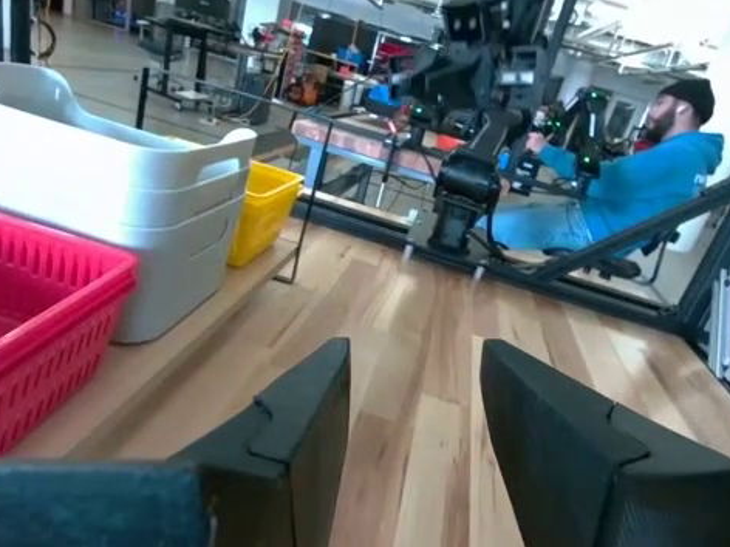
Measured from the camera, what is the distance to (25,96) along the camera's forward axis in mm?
370

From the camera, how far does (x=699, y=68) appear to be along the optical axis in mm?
3183

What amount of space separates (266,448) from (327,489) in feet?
0.074

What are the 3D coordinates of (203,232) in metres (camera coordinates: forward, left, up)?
(0.313, 0.100, 0.025)

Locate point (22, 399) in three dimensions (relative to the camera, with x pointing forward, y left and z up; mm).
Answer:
(203, 138, -51)

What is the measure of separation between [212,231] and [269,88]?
11.469 feet

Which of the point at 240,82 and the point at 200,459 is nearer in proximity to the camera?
the point at 200,459

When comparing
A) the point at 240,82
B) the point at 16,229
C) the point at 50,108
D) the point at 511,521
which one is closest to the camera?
the point at 16,229

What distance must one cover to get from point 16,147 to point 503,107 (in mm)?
511

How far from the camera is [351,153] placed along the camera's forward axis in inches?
71.01

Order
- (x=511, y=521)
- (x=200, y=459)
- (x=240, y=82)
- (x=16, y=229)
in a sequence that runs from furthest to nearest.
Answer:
(x=240, y=82), (x=511, y=521), (x=16, y=229), (x=200, y=459)

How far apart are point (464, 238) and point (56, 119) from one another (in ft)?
1.701

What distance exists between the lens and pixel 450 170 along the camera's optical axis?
0.681 m

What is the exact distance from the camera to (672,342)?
67.0cm

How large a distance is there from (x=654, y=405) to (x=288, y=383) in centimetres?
52.8

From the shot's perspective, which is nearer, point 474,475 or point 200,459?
point 200,459

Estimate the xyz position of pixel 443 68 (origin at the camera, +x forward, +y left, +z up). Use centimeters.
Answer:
(58.6, -9.2, 24.1)

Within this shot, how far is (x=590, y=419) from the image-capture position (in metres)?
0.068

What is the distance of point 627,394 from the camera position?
0.501 metres

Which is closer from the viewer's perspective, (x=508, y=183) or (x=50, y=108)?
(x=50, y=108)

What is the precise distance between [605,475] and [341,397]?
0.043 m

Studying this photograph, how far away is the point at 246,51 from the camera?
138.35 inches

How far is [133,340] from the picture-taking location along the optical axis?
29.9 centimetres
